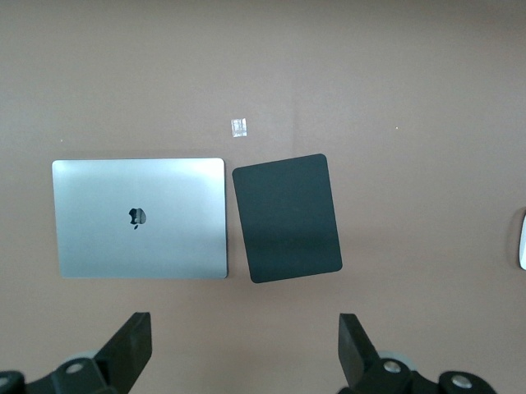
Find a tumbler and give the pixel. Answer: Tumbler not visible.
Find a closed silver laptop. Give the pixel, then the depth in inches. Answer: x=140, y=217, 21.7 inches
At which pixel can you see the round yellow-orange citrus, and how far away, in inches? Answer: Not visible.
